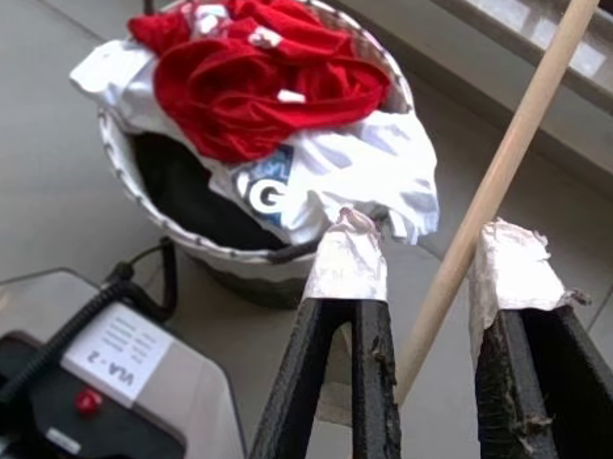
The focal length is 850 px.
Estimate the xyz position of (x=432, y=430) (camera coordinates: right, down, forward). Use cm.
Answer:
(18.9, 30.2, 125.6)

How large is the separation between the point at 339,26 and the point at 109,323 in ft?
1.489

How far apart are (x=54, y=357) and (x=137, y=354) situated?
0.318ft

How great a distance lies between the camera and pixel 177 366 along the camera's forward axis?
3.375ft

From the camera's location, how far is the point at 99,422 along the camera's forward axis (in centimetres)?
101.8

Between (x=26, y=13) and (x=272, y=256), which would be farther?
(x=26, y=13)

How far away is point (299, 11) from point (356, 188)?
0.714ft

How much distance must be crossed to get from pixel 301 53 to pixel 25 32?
65.1 centimetres

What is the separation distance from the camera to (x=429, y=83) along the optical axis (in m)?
1.382

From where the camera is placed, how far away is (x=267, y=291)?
46.92 inches

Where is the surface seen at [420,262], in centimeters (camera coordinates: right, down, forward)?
(17.7, 5.3, 131.1)

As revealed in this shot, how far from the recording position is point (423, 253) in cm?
131.6

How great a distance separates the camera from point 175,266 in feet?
4.199

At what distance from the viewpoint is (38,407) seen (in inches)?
40.38

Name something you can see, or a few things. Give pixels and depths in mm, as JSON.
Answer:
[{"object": "garment", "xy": [250, 80], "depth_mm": 965}, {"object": "basket", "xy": [131, 165], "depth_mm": 1045}]

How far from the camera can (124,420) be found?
1.018 metres
